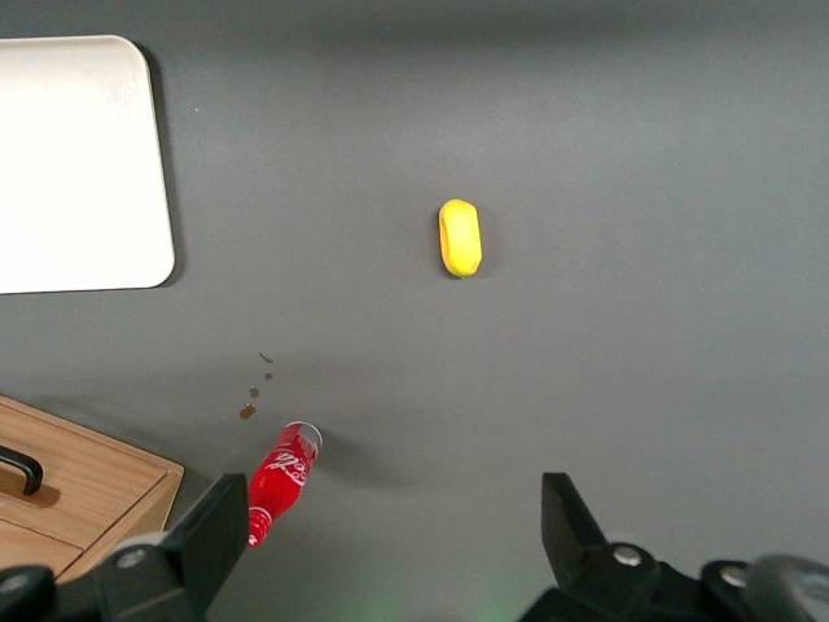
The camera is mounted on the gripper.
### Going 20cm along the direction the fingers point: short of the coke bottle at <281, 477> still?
yep

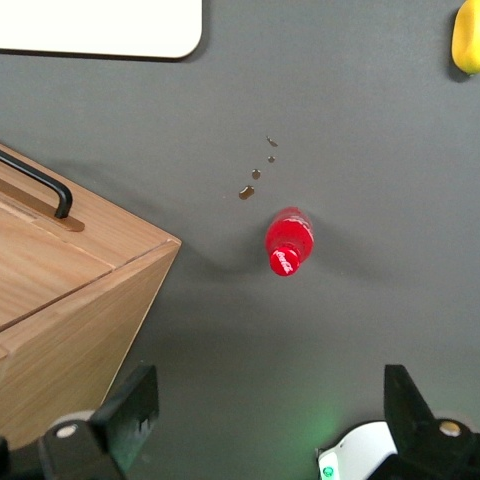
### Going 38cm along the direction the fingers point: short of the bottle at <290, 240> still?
nope

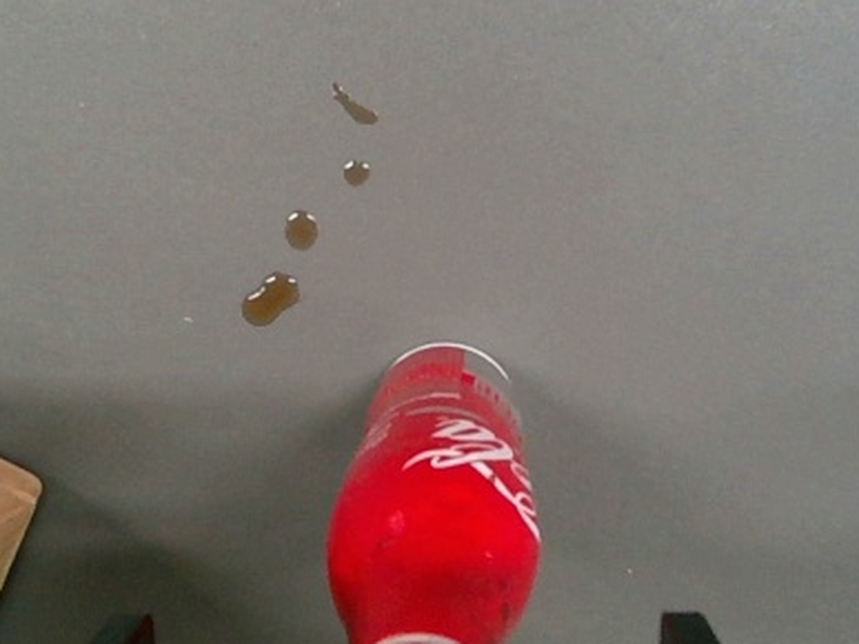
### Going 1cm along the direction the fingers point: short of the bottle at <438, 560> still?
yep

